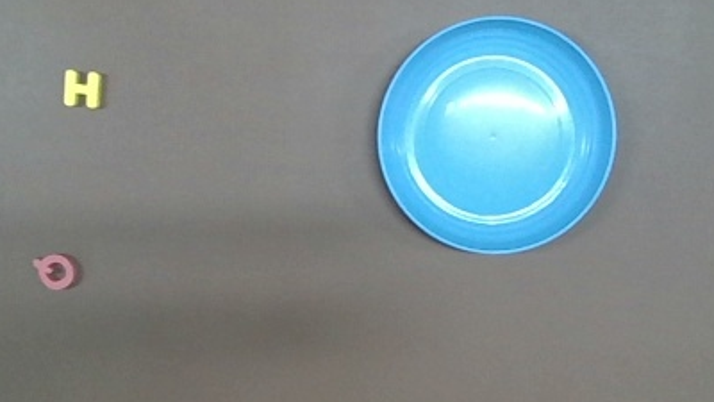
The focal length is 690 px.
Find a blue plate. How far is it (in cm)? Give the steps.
Pixel: (497, 117)
Opposite edges: (497, 16), (497, 252)
Apparent size = 252 - 16 = 236 px
True size ≈ 19.7 cm
Depth = focal length * true size / apparent size = 690 * 19.7 / 236 = 57.6 cm
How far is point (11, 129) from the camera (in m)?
0.618
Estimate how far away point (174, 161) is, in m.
0.614
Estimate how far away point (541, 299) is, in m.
0.612
